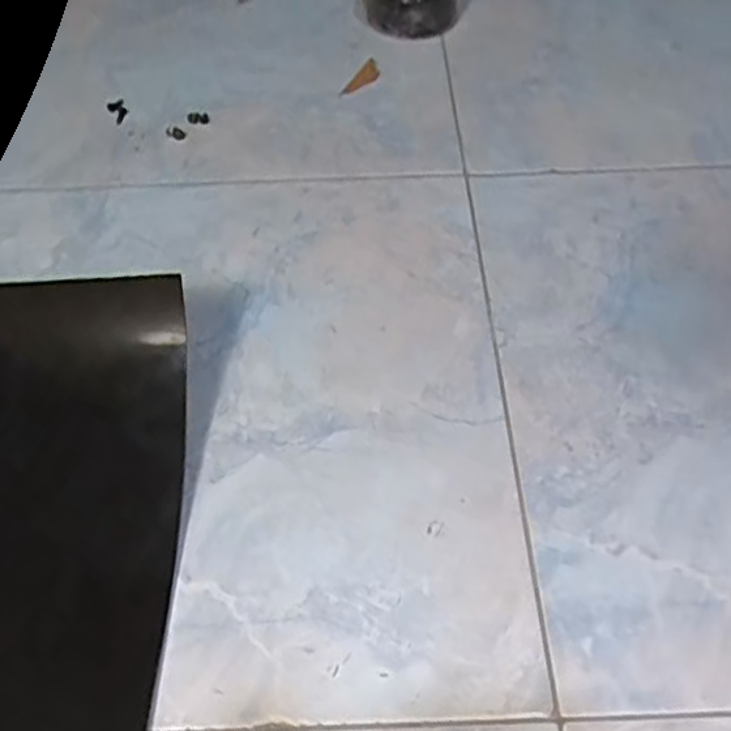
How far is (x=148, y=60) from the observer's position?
2.277 ft

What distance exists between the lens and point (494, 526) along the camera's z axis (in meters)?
0.41

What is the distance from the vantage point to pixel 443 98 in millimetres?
642

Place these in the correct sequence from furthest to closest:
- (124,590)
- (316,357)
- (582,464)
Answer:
(316,357)
(582,464)
(124,590)

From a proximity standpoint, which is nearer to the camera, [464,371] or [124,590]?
[124,590]

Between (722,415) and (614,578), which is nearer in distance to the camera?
(614,578)

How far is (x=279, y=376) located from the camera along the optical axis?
0.48 m

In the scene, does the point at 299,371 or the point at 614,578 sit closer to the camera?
the point at 614,578

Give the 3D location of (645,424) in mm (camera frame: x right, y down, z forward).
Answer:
(165, 35, 450)

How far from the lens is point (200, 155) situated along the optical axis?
613 millimetres

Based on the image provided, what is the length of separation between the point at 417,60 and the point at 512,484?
1.405 feet

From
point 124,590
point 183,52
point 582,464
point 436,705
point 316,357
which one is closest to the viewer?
point 436,705

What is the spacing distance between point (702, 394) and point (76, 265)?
16.83 inches

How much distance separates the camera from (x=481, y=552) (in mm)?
405

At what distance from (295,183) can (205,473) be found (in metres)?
0.26

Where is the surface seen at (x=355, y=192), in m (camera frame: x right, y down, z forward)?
(-0.008, -0.133, 0.586)

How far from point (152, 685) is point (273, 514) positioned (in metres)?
0.10

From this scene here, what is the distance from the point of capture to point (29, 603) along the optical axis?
15.30 inches

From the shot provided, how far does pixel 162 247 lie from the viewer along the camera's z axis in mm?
552

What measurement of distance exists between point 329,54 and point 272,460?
41.2 centimetres

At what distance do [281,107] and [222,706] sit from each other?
0.48m

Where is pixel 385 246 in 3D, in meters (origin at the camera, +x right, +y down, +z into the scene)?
(0.014, -0.085, 0.543)

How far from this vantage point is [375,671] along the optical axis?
37.0 centimetres
